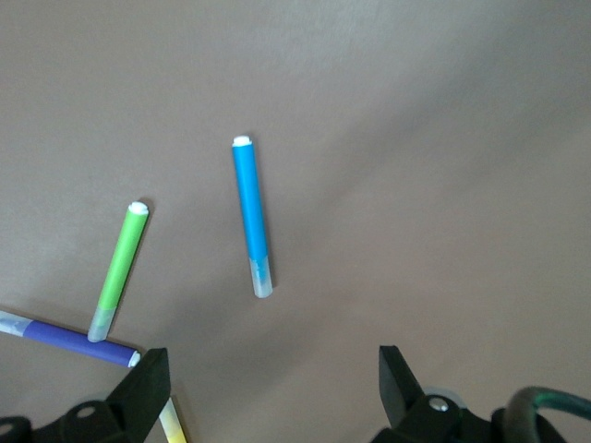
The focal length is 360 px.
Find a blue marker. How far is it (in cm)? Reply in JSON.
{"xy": [243, 148], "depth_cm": 26.5}
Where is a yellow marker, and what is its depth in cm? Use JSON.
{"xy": [169, 419], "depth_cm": 33.9}
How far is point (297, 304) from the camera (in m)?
0.319
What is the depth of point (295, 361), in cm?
33.6
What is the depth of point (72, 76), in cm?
26.1
